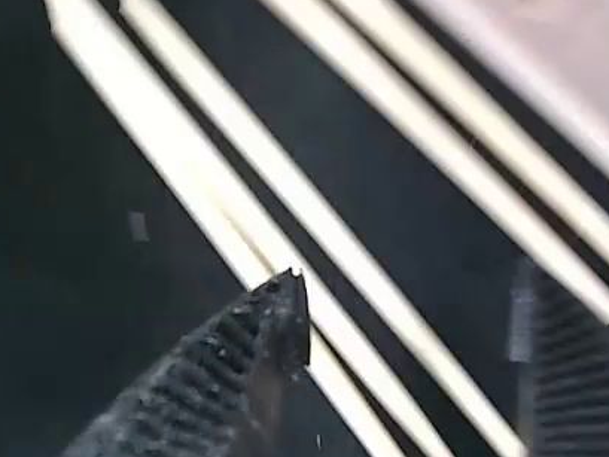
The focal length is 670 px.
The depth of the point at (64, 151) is 18 cm.
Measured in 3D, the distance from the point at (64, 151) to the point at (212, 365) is 9 cm.
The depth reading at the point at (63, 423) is 17 cm.
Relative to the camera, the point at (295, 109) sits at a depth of 17 cm.
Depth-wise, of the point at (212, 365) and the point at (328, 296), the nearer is the point at (212, 365).
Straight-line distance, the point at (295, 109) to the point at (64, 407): 9 cm.
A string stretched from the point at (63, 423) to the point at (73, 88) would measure 8 cm.
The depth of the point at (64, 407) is 17 cm.
